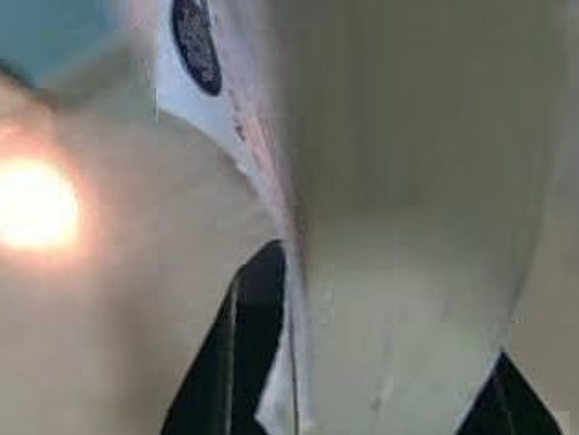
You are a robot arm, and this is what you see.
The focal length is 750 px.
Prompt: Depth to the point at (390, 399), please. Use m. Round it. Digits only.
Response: 0.06

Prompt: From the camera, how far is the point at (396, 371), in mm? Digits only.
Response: 62

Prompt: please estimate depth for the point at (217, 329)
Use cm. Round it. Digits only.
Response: 8

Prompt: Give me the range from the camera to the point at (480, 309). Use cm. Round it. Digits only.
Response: 6

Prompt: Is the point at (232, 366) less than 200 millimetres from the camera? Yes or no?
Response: yes

